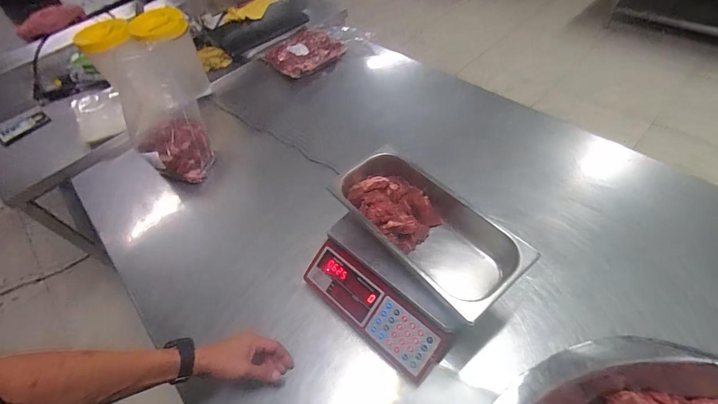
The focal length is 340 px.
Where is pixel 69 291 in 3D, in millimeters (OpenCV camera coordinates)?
(-1413, 435, 1669)

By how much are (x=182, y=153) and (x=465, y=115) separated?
803 mm

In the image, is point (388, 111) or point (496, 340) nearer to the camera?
point (496, 340)

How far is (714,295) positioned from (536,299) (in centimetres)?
42.0

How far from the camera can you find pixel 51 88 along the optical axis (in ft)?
3.97

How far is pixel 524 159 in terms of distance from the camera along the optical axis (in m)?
0.91

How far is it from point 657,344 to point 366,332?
423mm

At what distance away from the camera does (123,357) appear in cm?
48.1

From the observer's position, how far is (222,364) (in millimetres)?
563

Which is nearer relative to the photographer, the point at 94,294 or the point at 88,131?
the point at 88,131

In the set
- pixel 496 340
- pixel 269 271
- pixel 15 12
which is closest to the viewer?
pixel 496 340

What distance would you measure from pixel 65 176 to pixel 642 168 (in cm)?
153.3

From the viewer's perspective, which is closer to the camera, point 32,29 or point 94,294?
point 32,29

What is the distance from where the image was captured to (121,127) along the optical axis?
3.636 feet

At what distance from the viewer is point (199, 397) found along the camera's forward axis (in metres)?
0.61

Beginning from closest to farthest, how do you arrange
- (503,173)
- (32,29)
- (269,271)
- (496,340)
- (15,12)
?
(496,340) < (269,271) < (503,173) < (32,29) < (15,12)

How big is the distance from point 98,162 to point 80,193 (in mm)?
107

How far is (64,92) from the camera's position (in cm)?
119.2

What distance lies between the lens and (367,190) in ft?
2.23

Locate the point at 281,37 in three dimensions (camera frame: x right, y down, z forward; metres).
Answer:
(-0.281, -0.593, 1.233)

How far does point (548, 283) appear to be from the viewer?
69.5 cm

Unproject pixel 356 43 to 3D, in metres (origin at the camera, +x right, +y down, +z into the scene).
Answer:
(-0.010, -0.568, 1.226)

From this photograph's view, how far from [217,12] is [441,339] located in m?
1.37
